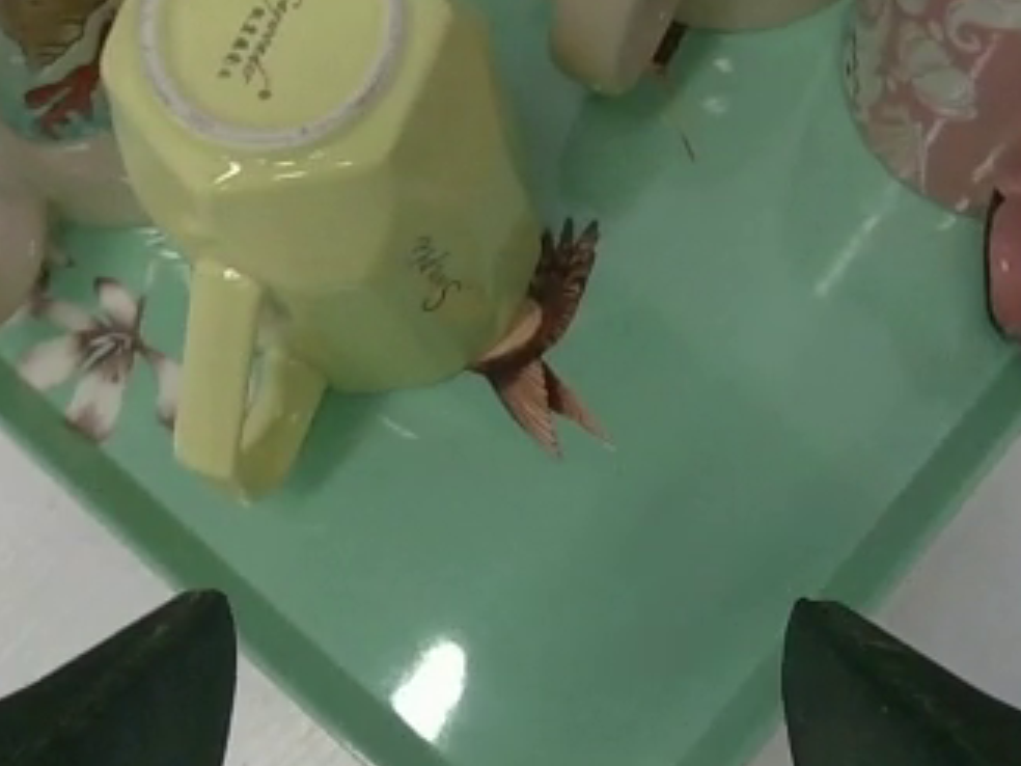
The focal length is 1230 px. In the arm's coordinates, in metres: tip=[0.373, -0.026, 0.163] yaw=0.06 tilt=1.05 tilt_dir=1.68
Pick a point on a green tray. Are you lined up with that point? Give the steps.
Green tray: pixel (533, 633)
Where the gripper would land, going straight down: (563, 665)
Offset right in the picture ≈ -0.008 m
Offset up in the picture ≈ 0.008 m
Picture right, in the arm's axes = (cos(yaw), sin(yaw)) = (cos(0.06), sin(0.06)) = (0.998, 0.060)
Picture up, in the arm's axes = (-sin(yaw), cos(yaw)) = (-0.060, 0.998)
Move = offset right × picture right + offset up × picture up = -0.008 × (0.998, 0.060) + 0.008 × (-0.060, 0.998) = (-0.008, 0.008) m
Goal = tip + move = (0.373, -0.026) + (-0.008, 0.008) = (0.365, -0.018) m
Length of the move = √((-0.008)² + 0.008²) = 0.011 m
Lined up (within 0.02 m)? 0.011 < 0.02, so yes
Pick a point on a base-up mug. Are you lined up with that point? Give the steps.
Base-up mug: pixel (312, 135)
Where the gripper would land, going straight down: (563, 665)
Offset right in the picture ≈ -0.039 m
Offset up in the picture ≈ 0.087 m
Picture right, in the arm's axes = (cos(yaw), sin(yaw)) = (cos(0.06), sin(0.06)) = (0.998, 0.060)
Picture up, in the arm's axes = (-sin(yaw), cos(yaw)) = (-0.060, 0.998)
Move = offset right × picture right + offset up × picture up = -0.039 × (0.998, 0.060) + 0.087 × (-0.060, 0.998) = (-0.044, 0.084) m
Goal = tip + move = (0.373, -0.026) + (-0.044, 0.084) = (0.329, 0.058) m
Length of the move = √((-0.044)² + 0.084²) = 0.095 m
Lined up (within 0.02 m)? 0.095 ≥ 0.02, so no
